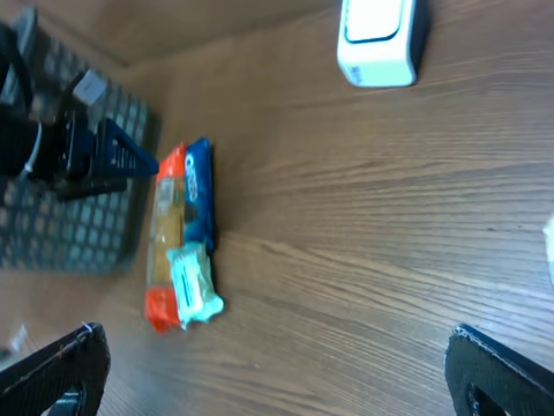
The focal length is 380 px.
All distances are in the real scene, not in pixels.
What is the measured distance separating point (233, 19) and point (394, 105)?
377 mm

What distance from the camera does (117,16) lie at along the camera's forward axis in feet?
2.56

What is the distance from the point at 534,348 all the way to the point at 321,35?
48.8 centimetres

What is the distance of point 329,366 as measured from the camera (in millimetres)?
427

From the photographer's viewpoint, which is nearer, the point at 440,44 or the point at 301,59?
the point at 440,44

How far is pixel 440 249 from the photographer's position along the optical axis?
1.279 feet

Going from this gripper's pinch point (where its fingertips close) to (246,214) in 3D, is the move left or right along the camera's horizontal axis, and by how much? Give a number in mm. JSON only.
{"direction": "left", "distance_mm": 46}

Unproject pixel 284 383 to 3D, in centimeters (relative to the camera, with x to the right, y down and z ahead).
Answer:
(0.9, 21.3, 45.5)

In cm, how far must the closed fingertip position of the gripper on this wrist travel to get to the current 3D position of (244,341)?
44.1

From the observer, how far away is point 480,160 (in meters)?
0.39

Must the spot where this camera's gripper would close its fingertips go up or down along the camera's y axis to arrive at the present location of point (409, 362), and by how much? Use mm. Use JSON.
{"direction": "down", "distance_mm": 122}

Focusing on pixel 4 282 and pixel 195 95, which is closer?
pixel 195 95

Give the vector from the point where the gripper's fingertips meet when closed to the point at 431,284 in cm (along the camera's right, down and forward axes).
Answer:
(15.9, 4.4, 29.0)

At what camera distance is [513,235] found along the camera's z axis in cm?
35.3

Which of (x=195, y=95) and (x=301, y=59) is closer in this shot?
(x=301, y=59)

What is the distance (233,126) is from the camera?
0.64 meters

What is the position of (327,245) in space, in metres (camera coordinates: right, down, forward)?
(0.063, 0.047, 0.471)

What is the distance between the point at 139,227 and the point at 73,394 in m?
0.68

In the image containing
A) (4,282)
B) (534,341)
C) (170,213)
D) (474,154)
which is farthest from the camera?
(4,282)

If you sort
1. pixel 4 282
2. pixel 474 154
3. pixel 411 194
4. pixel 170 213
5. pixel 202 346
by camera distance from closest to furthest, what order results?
pixel 474 154 < pixel 411 194 < pixel 202 346 < pixel 170 213 < pixel 4 282

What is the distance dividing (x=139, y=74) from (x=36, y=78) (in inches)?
14.19

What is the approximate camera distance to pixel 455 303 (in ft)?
1.21

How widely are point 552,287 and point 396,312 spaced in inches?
5.56

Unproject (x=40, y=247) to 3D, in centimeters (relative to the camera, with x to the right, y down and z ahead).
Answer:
(-35.6, 6.0, 56.0)

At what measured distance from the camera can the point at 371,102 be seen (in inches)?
19.21

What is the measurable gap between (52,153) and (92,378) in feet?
1.08

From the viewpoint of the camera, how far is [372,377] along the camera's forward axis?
395 millimetres
